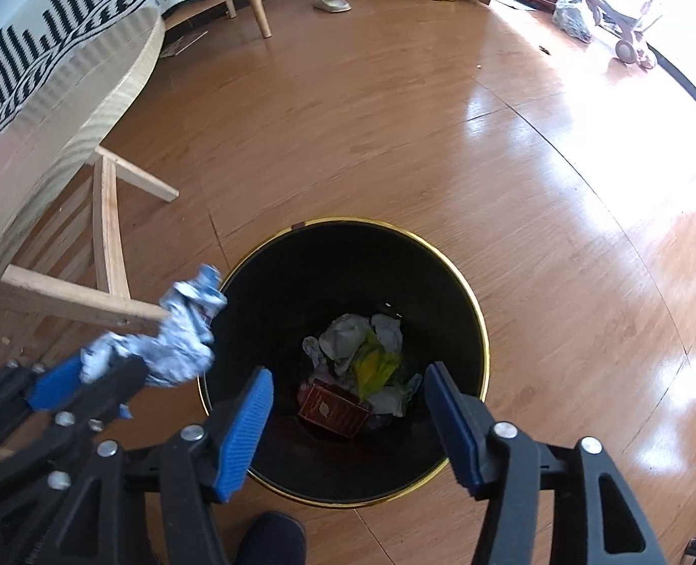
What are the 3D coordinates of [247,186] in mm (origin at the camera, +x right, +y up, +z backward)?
(-217, 210, -625)

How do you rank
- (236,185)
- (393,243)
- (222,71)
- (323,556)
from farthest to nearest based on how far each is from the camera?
(222,71)
(236,185)
(323,556)
(393,243)

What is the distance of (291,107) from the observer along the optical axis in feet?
2.328

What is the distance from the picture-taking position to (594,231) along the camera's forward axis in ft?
1.671

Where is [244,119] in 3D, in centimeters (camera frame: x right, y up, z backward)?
(-27.7, 44.3, -71.6)

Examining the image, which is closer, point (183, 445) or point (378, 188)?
point (183, 445)

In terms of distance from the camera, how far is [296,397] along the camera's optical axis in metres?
0.424

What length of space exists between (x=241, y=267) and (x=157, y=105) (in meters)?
1.051

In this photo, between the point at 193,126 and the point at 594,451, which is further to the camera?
the point at 193,126

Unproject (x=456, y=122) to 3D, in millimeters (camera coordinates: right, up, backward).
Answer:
(258, 388, -638)

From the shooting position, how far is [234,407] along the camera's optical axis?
0.277 ft

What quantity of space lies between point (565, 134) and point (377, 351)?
77.0 cm

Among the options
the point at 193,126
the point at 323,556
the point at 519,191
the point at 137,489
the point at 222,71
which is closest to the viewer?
the point at 137,489

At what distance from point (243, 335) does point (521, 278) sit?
467mm

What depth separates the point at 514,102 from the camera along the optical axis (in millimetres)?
659

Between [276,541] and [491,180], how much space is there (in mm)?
758

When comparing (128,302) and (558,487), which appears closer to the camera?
(558,487)

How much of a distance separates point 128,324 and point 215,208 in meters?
0.355

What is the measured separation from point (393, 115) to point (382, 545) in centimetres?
88.6

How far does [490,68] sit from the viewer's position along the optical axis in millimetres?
724

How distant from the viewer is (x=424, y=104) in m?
0.668

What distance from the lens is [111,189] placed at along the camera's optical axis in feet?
1.358

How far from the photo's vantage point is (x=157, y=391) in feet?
1.607
